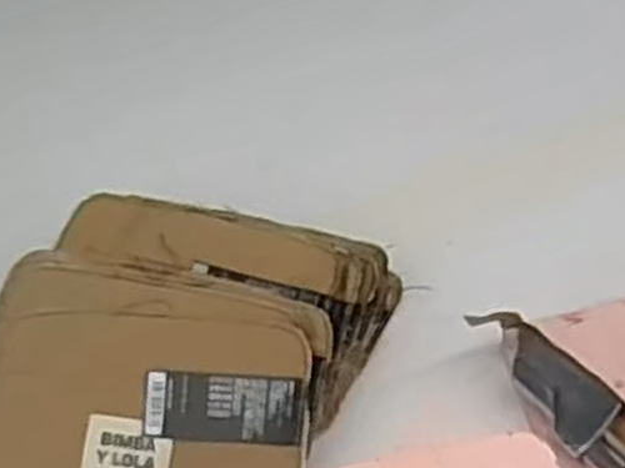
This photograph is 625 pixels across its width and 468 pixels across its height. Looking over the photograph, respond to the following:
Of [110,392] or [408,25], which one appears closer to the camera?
[110,392]

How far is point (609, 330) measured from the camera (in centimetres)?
55.3

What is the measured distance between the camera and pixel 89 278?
583mm

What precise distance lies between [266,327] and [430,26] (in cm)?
46.9

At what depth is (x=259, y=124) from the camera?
0.874 meters

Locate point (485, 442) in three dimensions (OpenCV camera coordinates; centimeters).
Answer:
(5.6, 6.8, 31.8)

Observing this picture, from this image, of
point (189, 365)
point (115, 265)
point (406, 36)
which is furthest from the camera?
point (406, 36)

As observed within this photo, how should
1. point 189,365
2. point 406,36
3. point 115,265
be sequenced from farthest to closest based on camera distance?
point 406,36 > point 115,265 > point 189,365

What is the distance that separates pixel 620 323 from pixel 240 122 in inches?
16.68

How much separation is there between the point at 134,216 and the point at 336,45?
0.373 m

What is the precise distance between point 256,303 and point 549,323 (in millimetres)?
166

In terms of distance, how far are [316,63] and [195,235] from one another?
1.215 ft

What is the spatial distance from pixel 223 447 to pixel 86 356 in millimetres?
95

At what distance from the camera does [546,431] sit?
1.634ft

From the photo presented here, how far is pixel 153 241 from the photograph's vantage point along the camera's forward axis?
595 mm

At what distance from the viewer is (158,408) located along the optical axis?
531 mm

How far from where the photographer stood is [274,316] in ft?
1.729

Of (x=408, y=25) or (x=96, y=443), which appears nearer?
(x=96, y=443)

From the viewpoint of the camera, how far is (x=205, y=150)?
33.47 inches

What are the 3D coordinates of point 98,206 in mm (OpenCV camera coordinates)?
(-133, -16, 635)

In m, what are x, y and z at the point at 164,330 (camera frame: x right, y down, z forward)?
(-0.080, 0.052, 0.542)

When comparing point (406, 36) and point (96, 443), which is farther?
point (406, 36)

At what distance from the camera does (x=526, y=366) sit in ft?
1.701
